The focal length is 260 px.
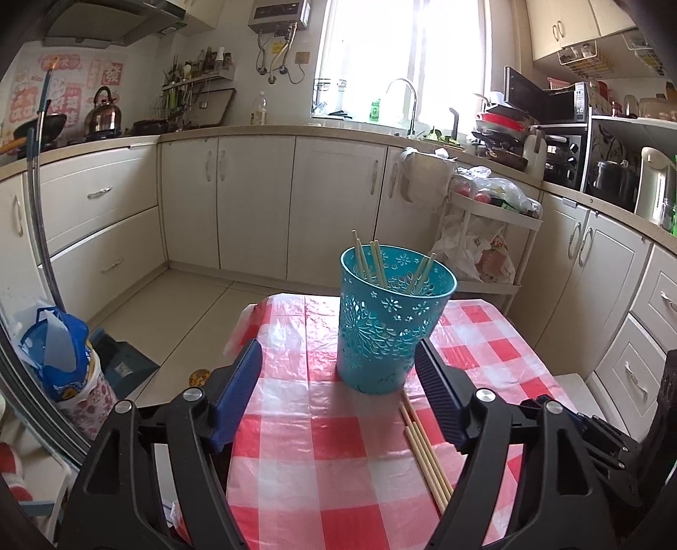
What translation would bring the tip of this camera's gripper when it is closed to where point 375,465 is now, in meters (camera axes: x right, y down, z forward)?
(0.040, 0.163, 0.086)

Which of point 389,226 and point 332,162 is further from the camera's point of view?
point 389,226

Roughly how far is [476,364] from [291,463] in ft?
1.05

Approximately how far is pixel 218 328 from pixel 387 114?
1.47 metres

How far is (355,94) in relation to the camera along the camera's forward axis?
1.34 meters

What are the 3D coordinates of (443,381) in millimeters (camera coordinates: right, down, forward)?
(38, 38, 82)

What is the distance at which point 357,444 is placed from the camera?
0.24 metres

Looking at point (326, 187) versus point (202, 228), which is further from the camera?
point (202, 228)

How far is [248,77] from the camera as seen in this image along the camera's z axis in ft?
4.06

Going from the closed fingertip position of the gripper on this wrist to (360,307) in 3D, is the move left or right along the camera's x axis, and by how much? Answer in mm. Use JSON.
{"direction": "right", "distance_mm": 23}

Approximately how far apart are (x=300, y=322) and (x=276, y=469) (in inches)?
9.91

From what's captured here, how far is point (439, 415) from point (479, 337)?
0.43m

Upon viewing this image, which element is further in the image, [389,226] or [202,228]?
[202,228]

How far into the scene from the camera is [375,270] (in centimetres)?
32.9

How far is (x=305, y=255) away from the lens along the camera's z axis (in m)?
1.18

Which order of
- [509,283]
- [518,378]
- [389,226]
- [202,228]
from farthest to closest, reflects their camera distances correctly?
[202,228]
[389,226]
[509,283]
[518,378]

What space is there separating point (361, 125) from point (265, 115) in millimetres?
582

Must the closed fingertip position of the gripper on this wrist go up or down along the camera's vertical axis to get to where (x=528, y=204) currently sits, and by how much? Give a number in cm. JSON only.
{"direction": "up", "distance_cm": 28.1}

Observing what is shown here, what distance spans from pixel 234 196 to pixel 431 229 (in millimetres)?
880

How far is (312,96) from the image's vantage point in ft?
4.28

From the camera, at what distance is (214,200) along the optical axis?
1.10 meters

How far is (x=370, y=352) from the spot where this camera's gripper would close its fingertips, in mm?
155

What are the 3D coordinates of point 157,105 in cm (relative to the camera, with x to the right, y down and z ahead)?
(-123.1, -116.2, 118.2)

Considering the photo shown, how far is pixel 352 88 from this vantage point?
1319mm

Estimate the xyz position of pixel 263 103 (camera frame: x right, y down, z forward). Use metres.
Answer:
(-0.442, -1.033, 1.278)

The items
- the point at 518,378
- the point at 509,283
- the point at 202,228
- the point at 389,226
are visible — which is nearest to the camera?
the point at 518,378

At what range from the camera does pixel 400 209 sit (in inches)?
40.30
